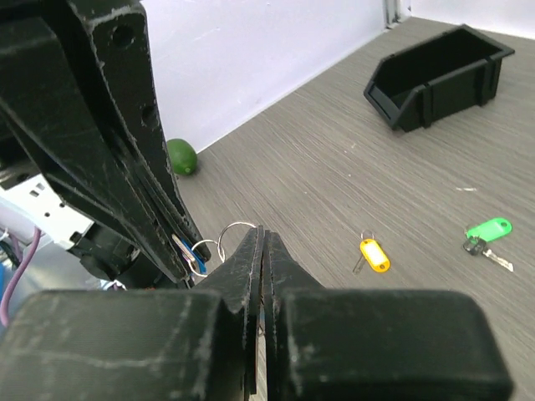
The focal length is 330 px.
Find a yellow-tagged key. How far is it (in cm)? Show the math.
Location: (373, 256)
Endpoints: (363, 239), (385, 272)
Size in the image = √((385 - 363)² + (272 - 239)²) = 40 px
True size ≈ 4.9 cm
Depth = focal length · true size / size in the image = 330 · 4.9 / 40 = 40.4 cm
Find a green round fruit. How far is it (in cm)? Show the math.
Location: (183, 156)
Endpoints: (179, 139), (187, 175)
Size in the image = √((187 - 179)² + (175 - 139)²) = 37 px
True size ≈ 7.4 cm
Depth = focal length · true size / size in the image = 330 · 7.4 / 37 = 66.0 cm
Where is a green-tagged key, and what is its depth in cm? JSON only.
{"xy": [487, 230], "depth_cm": 37.3}
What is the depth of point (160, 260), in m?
0.153
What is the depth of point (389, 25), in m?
0.819
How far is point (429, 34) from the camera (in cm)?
68.1
